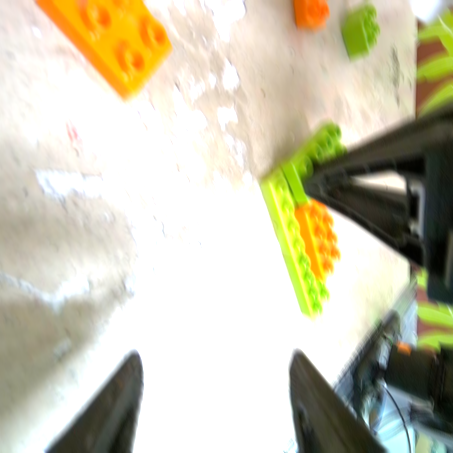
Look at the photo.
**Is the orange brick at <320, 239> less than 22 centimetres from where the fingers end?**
yes

